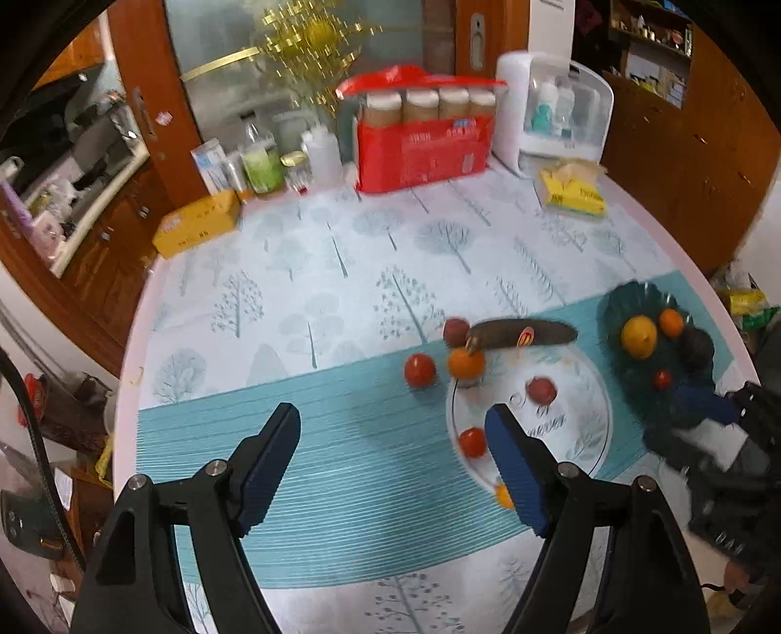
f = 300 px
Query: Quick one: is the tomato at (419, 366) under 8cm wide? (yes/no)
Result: yes
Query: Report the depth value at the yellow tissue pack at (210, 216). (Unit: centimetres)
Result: Close to 45.8cm.
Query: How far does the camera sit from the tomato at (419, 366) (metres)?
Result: About 0.295m.
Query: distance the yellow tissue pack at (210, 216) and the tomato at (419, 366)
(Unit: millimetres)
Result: The distance is about 468mm.
